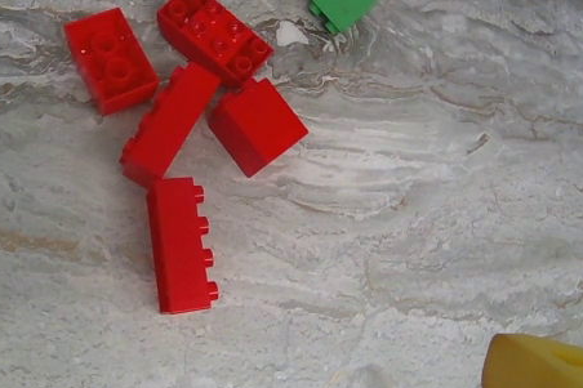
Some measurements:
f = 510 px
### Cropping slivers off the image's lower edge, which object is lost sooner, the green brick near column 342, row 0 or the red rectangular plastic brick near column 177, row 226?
the red rectangular plastic brick

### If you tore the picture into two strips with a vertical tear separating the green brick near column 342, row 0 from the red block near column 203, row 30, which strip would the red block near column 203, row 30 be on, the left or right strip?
left

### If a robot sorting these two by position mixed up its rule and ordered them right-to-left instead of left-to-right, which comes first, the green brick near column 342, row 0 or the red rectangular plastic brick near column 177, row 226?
the green brick

